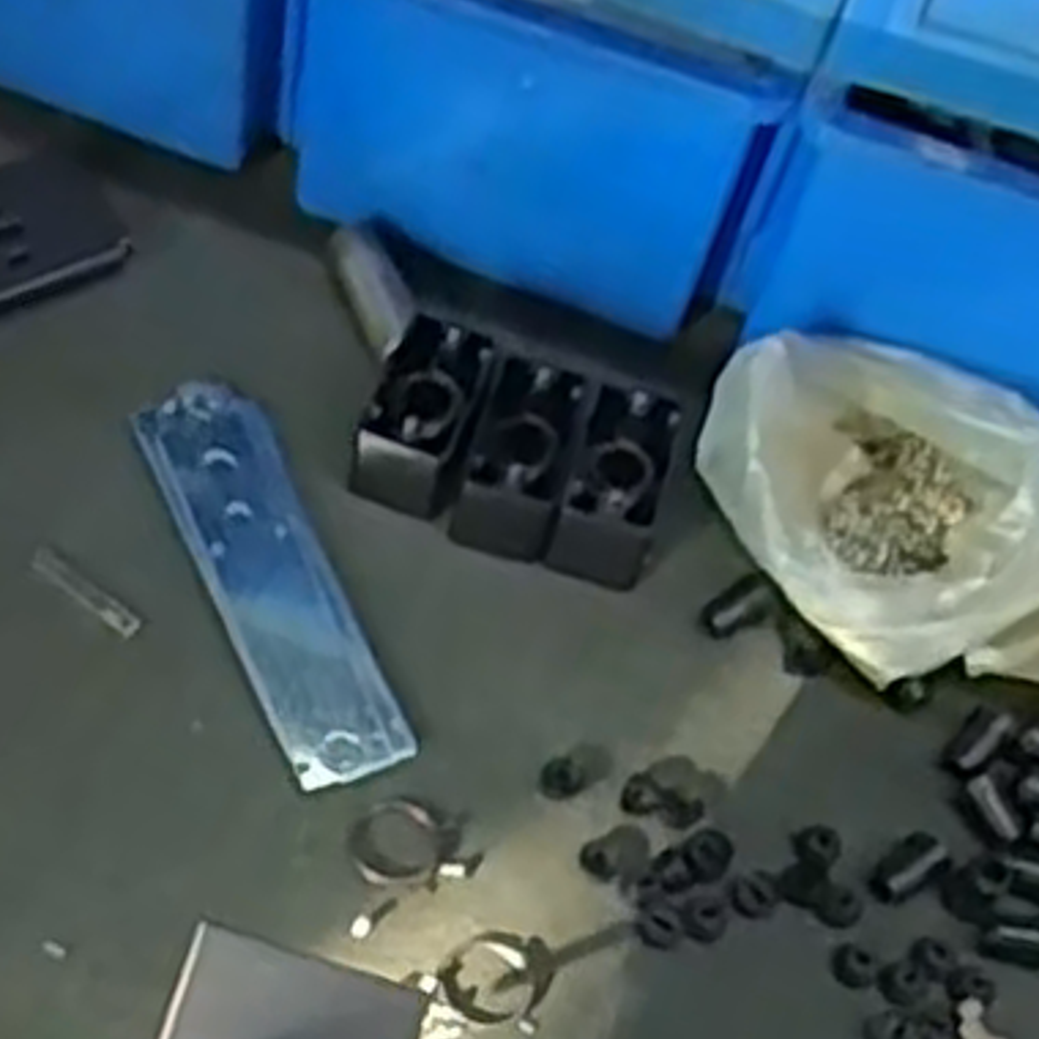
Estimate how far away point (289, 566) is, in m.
0.53
